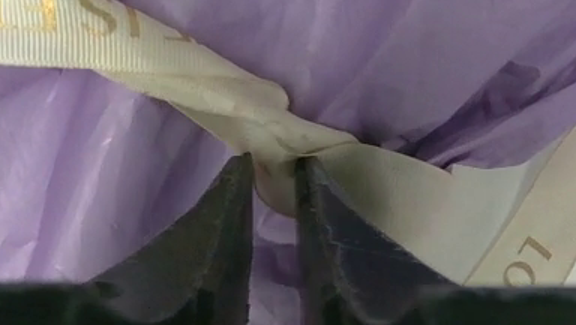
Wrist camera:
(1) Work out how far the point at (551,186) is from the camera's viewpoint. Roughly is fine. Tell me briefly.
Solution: Measured from the camera, the point at (551,186) is 0.19m away.
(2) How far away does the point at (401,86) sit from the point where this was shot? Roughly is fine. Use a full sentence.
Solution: The camera sees the point at (401,86) at a depth of 0.16m.
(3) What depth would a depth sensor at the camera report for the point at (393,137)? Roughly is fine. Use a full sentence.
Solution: The camera's distance to the point at (393,137) comes out to 0.16m.
